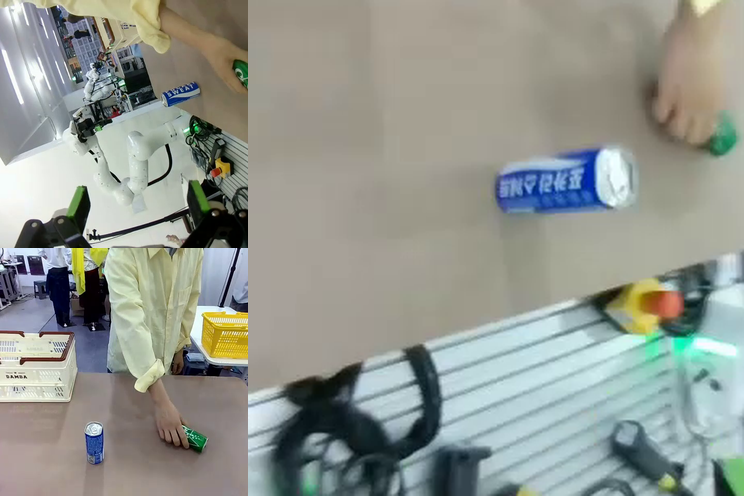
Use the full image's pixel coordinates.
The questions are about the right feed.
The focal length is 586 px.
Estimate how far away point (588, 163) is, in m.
0.450
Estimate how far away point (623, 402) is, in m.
0.868
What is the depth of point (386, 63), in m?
0.459
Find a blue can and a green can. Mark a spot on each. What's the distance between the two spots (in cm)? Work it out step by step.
Blue can: pixel (567, 181), depth ~ 46.7 cm
Green can: pixel (718, 138), depth ~ 70.5 cm
Offset across the image ~ 24.0 cm
Depth offset = 70.5 - 46.7 = 23.8 cm
Total distance = sqrt(offset across the image**2 + depth offset**2) = sqrt(24.0**2 + 23.8**2) = 33.8 cm
